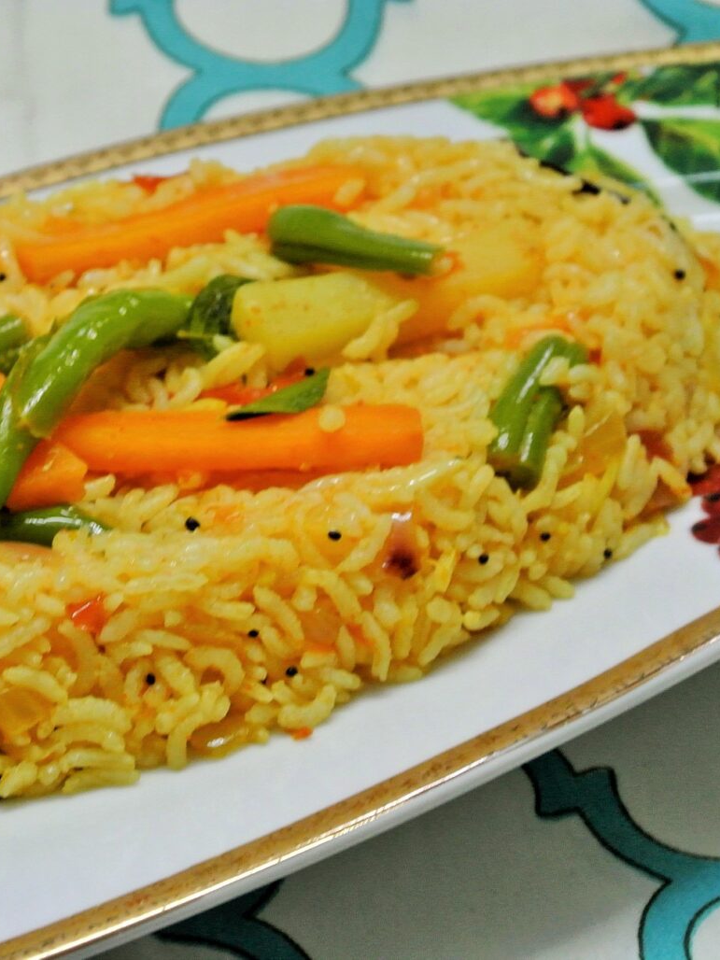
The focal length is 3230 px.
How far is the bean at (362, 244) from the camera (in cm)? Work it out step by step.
Edge pixels: (266, 231), (442, 249)
True span ≈ 3.2 cm
Span in pixels = √((442 - 266)² + (249 - 231)²) = 177 px
Depth = focal length × true span / span in pixels = 3230 × 3.2 / 177 = 58.4 cm
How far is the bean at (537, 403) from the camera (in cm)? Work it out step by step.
Edge pixels: (560, 336), (503, 477)
True span ≈ 2.6 cm
Span in pixels = √((560 - 503)² + (477 - 336)²) = 152 px
Depth = focal length × true span / span in pixels = 3230 × 2.6 / 152 = 55.2 cm
